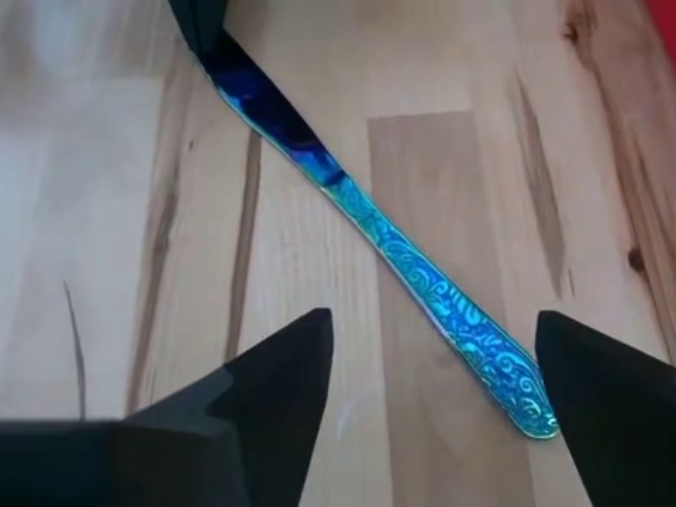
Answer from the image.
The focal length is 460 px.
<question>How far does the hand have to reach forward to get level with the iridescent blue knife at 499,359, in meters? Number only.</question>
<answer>0.03</answer>
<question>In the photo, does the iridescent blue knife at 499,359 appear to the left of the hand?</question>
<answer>no</answer>
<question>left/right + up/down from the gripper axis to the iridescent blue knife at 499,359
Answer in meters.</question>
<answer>right: 0.02, down: 0.03</answer>
